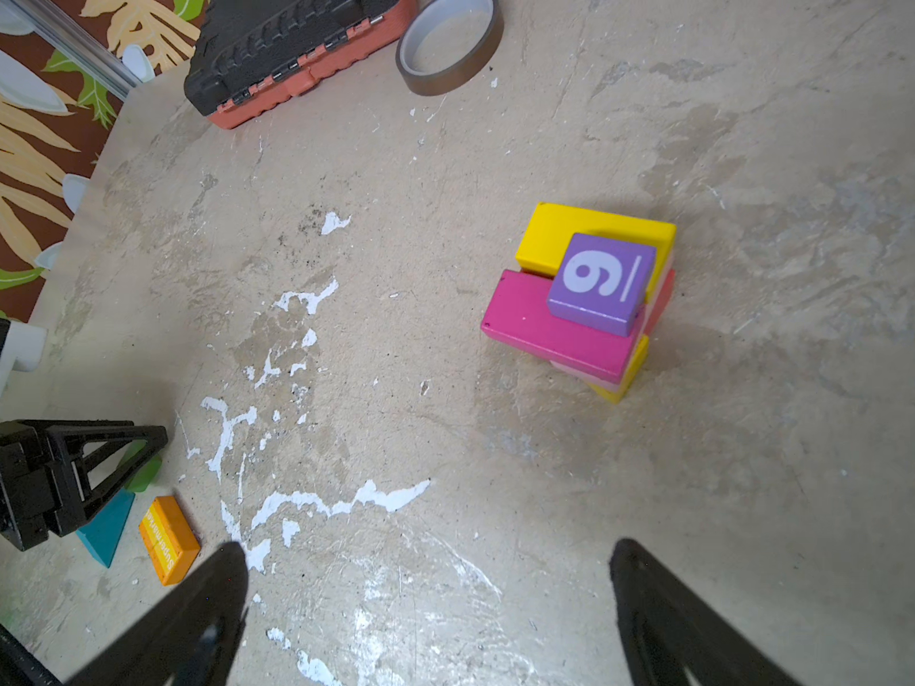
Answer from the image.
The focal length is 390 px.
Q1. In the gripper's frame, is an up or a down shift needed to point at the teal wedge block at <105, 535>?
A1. down

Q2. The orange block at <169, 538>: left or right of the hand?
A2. left

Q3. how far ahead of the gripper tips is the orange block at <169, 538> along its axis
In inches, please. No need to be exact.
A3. 5 inches

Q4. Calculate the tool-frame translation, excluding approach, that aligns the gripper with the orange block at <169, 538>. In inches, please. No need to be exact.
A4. 7 inches to the left, 6 inches down

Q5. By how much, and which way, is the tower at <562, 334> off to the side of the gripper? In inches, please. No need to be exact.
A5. 2 inches to the right

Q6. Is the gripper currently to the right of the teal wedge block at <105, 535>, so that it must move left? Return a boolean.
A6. true

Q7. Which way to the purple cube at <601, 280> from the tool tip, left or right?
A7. right

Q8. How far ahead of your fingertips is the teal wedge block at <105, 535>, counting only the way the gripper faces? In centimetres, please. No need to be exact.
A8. 17 centimetres

